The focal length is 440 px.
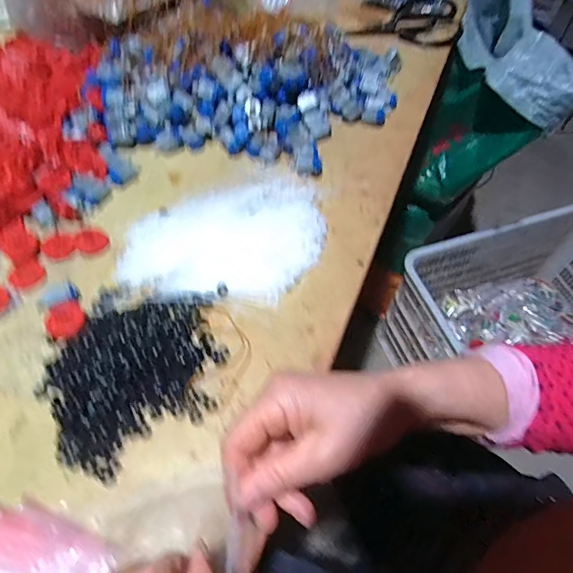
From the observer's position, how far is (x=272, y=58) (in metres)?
0.531

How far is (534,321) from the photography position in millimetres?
1071

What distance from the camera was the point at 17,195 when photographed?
1.452ft

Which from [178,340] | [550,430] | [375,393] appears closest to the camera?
[375,393]

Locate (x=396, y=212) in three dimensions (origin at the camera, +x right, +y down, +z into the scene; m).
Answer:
(0.235, -0.157, 0.943)

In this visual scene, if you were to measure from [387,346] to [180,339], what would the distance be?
846 mm

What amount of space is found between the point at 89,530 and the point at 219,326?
0.179 m

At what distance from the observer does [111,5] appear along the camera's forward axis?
0.546 meters

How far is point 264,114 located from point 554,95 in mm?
451

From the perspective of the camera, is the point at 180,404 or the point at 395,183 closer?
the point at 180,404

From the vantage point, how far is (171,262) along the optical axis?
421 millimetres

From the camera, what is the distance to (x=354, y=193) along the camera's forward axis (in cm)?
48.3

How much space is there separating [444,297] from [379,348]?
0.222 meters

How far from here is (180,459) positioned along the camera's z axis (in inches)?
12.92

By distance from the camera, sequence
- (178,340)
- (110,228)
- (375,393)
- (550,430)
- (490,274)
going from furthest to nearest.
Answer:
(490,274), (110,228), (178,340), (550,430), (375,393)

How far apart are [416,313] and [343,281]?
0.610 meters

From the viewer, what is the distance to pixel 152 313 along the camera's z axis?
1.281 ft

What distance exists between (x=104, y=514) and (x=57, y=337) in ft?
0.499

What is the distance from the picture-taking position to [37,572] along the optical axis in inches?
10.79

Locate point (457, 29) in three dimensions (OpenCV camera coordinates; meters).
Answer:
(0.253, -0.380, 0.660)

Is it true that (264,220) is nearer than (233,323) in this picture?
No

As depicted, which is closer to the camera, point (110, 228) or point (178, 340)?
point (178, 340)

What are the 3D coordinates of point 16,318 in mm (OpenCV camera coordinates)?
(-239, 29, 389)
